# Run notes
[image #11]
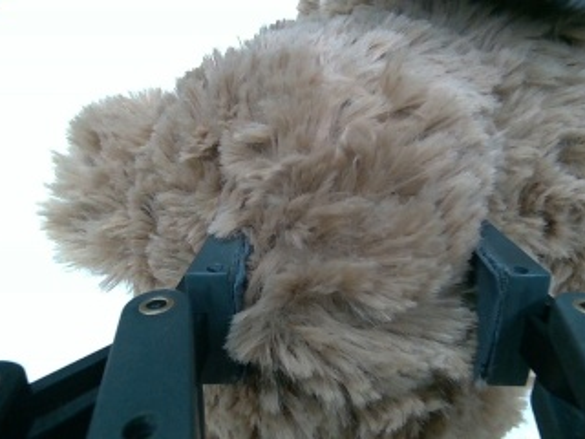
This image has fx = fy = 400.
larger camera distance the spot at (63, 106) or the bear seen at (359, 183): The spot at (63, 106)
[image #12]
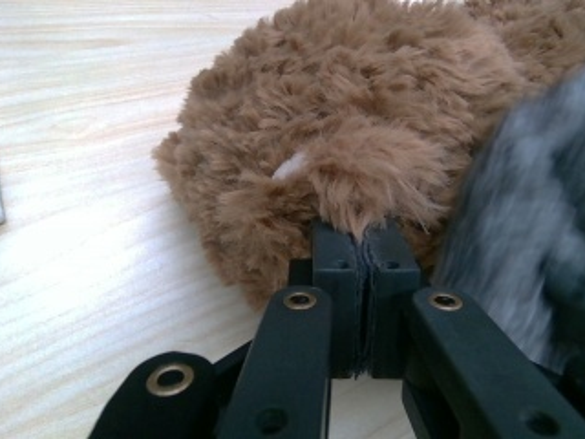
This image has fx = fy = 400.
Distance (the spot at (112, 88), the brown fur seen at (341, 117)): 17.9 centimetres
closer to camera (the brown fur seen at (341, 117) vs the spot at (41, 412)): The brown fur seen at (341, 117)
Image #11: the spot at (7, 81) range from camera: 25.8 centimetres
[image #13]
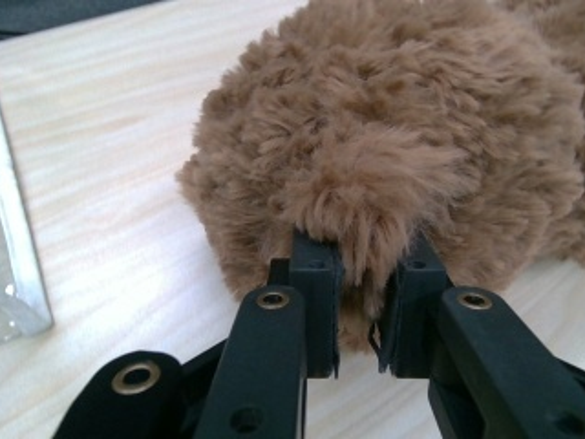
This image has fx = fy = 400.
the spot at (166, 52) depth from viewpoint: 29.2 centimetres
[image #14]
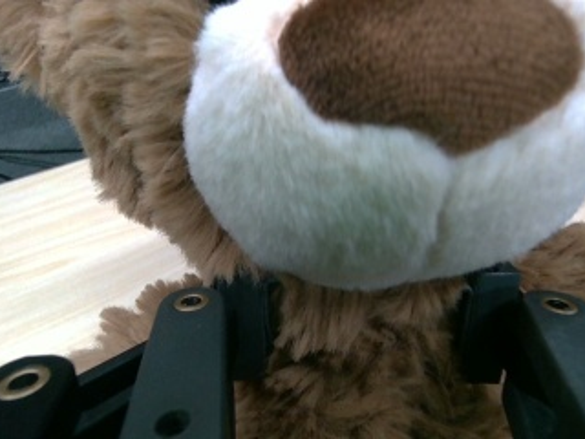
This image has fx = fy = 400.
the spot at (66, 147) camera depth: 146.6 centimetres
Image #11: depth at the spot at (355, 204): 7.9 centimetres
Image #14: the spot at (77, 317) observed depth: 26.5 centimetres
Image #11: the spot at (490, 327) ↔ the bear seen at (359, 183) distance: 3.8 centimetres
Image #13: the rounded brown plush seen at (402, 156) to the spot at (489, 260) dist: 5.3 centimetres
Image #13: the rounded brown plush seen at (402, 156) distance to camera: 9.0 centimetres
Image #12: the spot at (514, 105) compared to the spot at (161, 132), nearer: The spot at (514, 105)
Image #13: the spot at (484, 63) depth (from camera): 9.9 centimetres
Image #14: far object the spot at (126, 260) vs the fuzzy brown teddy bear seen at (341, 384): The spot at (126, 260)
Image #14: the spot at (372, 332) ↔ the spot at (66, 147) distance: 163.9 centimetres
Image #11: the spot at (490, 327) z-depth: 7.3 centimetres
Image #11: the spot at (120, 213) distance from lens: 9.9 centimetres
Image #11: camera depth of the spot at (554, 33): 9.8 centimetres
